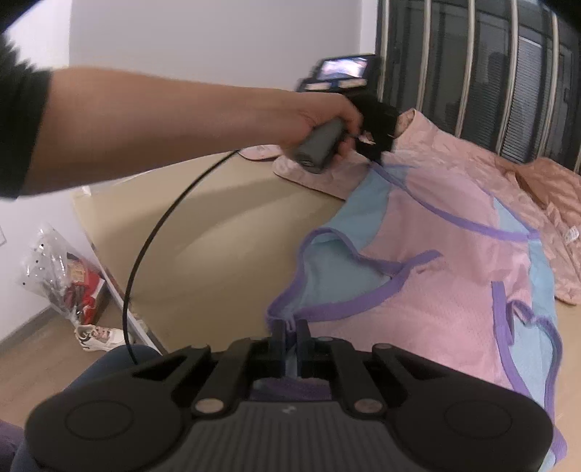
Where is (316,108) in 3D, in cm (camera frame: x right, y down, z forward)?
(2.7, -15.9, 24.3)

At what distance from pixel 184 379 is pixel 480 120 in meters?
0.884

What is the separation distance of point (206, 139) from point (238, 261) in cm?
10.9

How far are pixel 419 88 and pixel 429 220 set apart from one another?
0.591 meters

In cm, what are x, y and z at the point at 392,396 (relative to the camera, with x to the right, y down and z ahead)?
(2.9, 3.8, 6.6)

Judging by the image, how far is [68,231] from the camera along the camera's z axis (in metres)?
0.729

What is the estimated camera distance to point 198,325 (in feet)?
0.584

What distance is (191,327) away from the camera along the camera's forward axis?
0.579 feet

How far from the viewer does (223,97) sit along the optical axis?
187 millimetres

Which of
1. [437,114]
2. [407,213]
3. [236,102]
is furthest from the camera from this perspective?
[437,114]

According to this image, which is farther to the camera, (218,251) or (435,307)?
(218,251)

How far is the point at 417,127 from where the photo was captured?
0.606 m

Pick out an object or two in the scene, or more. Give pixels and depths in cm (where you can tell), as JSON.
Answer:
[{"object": "crinkled plastic bag", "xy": [62, 276], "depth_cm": 75.6}, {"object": "beige counter", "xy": [218, 225], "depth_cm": 28.3}, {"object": "black cable", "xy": [147, 244]}]

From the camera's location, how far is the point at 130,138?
0.505 ft

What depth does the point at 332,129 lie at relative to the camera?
0.855ft

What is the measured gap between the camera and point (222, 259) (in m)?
0.238

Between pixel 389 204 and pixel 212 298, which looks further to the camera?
pixel 389 204

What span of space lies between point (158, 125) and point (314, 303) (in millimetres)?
174
